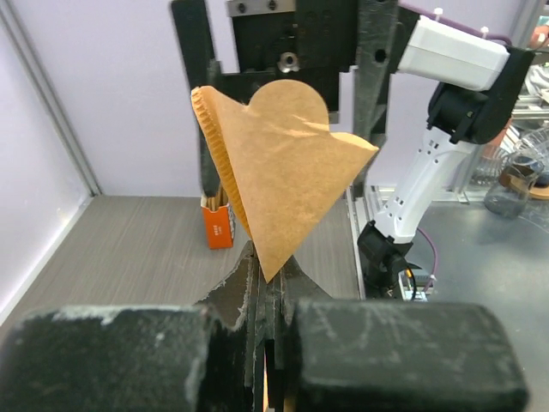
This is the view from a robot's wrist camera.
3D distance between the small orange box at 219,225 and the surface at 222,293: 65.1 cm
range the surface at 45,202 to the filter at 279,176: 89.9 cm
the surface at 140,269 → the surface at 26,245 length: 26.7 cm
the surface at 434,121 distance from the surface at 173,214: 64.9 cm
